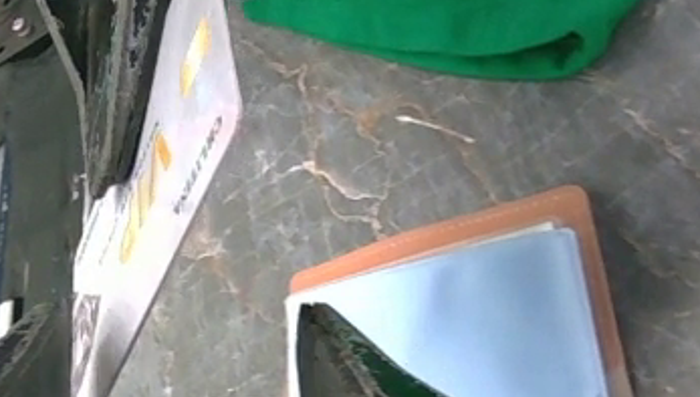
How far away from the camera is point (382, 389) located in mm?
104

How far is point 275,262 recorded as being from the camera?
12.85 inches

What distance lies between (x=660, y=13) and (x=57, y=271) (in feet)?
0.86

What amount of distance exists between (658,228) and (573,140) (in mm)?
41

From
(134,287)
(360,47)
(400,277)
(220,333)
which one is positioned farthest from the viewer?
(360,47)

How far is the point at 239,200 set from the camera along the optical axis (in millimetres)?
350

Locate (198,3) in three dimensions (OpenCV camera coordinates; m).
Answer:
(-0.024, -0.030, 0.135)

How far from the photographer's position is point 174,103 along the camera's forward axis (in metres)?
0.14

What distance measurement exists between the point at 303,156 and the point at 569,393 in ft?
0.48

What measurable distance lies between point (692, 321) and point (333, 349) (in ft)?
0.53

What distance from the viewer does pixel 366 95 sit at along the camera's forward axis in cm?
34.2

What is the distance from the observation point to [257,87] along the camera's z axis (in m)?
0.37

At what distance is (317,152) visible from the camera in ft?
1.12

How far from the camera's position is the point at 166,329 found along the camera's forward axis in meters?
0.34

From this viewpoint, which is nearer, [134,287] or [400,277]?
[134,287]

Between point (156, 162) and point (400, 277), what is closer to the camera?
point (156, 162)

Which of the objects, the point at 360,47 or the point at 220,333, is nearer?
the point at 220,333

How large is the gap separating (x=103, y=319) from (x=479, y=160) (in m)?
0.18

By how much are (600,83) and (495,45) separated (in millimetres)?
36

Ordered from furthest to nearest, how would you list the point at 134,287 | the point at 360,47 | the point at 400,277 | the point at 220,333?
the point at 360,47
the point at 220,333
the point at 400,277
the point at 134,287

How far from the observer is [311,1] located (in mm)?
362

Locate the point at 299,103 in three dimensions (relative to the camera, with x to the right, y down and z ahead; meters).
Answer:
(-0.022, -0.038, 0.358)

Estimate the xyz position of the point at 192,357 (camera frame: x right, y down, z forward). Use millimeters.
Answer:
(-60, 60, 325)
